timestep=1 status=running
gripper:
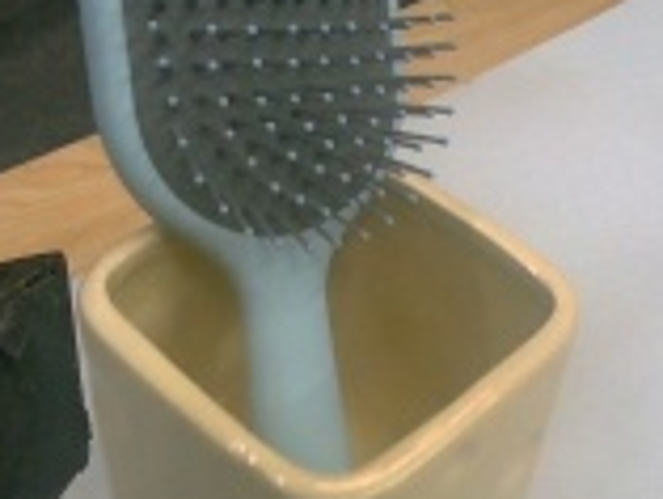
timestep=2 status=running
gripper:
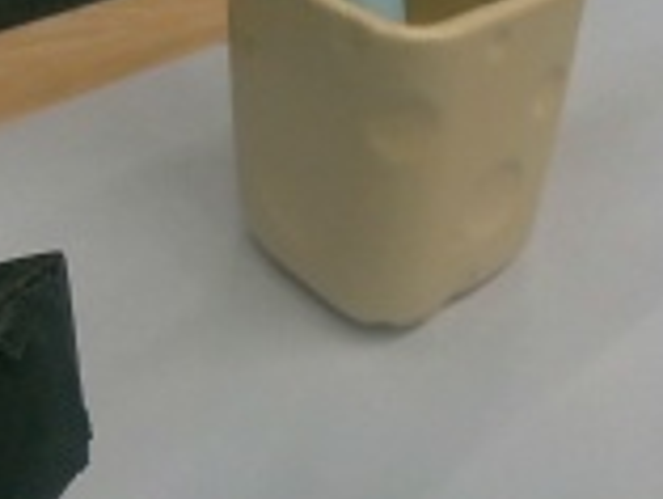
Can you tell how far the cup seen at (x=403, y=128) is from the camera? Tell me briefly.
Looks like 23.7 cm.

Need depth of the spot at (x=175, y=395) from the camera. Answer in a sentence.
The spot at (x=175, y=395) sits about 27.7 cm away.

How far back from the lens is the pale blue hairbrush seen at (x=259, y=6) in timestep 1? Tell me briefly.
About 18.5 cm from the camera.

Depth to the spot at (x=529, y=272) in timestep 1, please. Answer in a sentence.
The depth is 19.8 cm.

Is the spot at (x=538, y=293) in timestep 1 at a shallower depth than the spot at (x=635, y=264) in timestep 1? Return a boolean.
True

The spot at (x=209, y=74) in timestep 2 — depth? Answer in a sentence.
I'd estimate 40.4 cm.

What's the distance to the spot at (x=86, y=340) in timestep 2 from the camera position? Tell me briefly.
About 29.2 cm.

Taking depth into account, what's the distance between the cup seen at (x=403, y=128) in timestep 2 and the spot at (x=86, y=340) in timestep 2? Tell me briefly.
~12.3 cm

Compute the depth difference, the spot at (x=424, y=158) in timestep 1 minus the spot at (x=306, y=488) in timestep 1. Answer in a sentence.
The spot at (x=424, y=158) in timestep 1 is farther by 25.3 cm.

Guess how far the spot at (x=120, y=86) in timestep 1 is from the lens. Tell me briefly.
17.8 cm.

